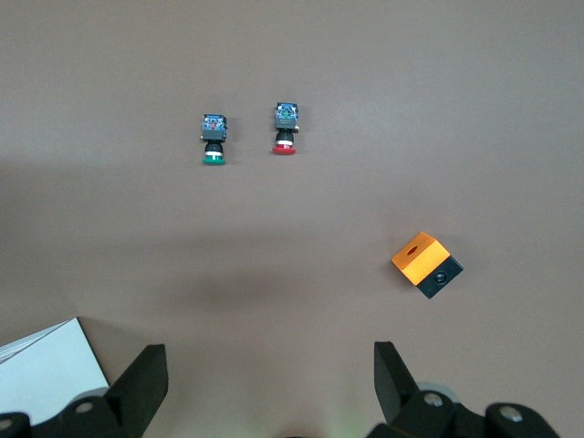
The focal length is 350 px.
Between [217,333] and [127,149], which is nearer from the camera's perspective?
[127,149]

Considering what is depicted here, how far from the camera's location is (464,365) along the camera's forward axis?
64.1 cm

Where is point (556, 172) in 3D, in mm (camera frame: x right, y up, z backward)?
(436, 79, -582)

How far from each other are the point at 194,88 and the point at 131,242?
29.1 centimetres

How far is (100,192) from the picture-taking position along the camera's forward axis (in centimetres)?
62.1

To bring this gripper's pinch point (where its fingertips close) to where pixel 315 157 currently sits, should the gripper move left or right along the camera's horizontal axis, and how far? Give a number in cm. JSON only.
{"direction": "right", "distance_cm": 4.6}

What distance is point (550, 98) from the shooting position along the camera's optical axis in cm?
56.5

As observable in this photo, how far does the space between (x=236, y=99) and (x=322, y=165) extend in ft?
0.59

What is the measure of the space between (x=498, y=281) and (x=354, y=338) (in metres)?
0.27

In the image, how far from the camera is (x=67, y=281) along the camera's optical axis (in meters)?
0.65

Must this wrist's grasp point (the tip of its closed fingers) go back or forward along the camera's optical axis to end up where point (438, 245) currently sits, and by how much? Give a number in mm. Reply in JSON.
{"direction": "forward", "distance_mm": 369}

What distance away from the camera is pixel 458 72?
56.6 cm

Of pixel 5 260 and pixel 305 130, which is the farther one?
pixel 5 260

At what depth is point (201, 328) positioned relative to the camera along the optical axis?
25.61 inches

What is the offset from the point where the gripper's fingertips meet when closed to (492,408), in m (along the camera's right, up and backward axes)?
(0.066, 0.007, 0.066)

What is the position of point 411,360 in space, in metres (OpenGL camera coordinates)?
(0.214, -0.258, -0.644)

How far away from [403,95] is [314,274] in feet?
1.10

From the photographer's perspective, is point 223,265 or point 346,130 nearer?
point 346,130

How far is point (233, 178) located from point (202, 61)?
19.8 centimetres

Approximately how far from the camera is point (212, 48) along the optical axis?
1.895 ft

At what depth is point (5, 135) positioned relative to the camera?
61.2 centimetres

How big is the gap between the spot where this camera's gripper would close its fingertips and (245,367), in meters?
0.55

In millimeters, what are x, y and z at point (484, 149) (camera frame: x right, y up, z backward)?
(315, 118, -582)

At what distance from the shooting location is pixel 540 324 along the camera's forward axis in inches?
24.51

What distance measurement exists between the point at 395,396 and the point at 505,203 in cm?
58.0
